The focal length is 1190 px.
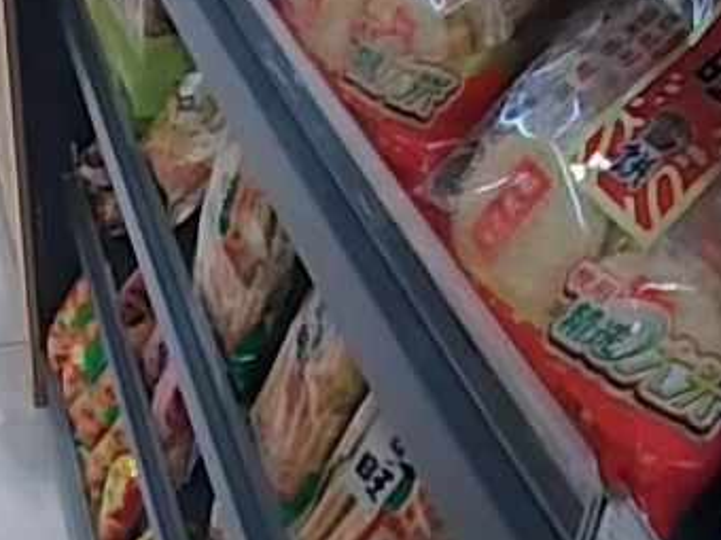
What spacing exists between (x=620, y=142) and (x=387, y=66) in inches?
5.23

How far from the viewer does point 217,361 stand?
84.5 centimetres

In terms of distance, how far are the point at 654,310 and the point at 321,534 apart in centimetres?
37.1

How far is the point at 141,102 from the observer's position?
42.17 inches

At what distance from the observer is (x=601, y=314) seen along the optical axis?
38.6 centimetres

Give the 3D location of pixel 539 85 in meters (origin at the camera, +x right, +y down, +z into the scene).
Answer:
(0.066, -0.068, 0.442)

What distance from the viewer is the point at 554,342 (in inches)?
15.74

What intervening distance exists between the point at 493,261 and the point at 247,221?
367 mm

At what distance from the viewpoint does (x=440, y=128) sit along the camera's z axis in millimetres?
483

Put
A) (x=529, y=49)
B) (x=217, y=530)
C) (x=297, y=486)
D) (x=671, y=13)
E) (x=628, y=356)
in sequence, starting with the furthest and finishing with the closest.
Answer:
(x=217, y=530)
(x=297, y=486)
(x=529, y=49)
(x=671, y=13)
(x=628, y=356)

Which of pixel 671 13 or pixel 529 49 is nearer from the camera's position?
pixel 671 13

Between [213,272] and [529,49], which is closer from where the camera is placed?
[529,49]

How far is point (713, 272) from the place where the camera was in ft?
1.222

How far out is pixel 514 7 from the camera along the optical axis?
0.472 meters

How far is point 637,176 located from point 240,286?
0.439 meters

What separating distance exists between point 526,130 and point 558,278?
2.52 inches

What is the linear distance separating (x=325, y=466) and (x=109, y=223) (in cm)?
77.2

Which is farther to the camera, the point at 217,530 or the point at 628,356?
the point at 217,530

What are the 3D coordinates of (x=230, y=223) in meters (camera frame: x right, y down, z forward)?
(-0.087, -0.031, 0.789)

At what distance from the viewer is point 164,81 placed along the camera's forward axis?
1.033m

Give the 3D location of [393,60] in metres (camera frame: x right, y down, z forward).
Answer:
(0.013, -0.087, 0.498)

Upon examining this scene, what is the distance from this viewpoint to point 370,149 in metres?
0.507

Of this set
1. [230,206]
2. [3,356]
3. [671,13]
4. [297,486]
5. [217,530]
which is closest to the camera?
[671,13]
